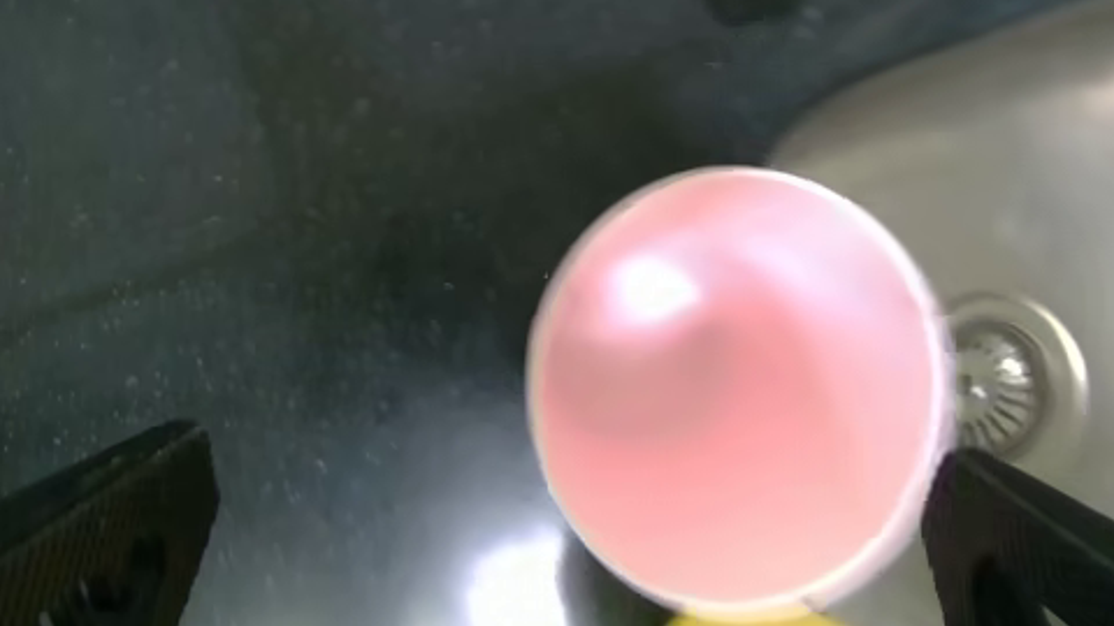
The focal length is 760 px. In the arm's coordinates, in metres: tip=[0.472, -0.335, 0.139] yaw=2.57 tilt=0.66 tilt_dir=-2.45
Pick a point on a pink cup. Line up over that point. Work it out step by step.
Pink cup: at (739, 386)
Where the gripper would land: (463, 445)
Gap right in the image ≈ 0.045 m
Gap up in the image ≈ 0.018 m
Image right, in the arm's axes = (cos(yaw), sin(yaw)) = (cos(2.57), sin(2.57)) = (-0.841, 0.541)
Image up, in the arm's axes = (-sin(yaw), cos(yaw)) = (-0.541, -0.841)
Move = gap right × image right + gap up × image up = 0.045 × (-0.841, 0.541) + 0.018 × (-0.541, -0.841) = (-0.048, 0.009) m
Goal = tip + move = (0.472, -0.335) + (-0.048, 0.009) = (0.424, -0.326) m
Length of the move = √((-0.048)² + 0.009²) = 0.049 m
Already lined up (within 0.02 m)? 0.049 ≥ 0.02, so no
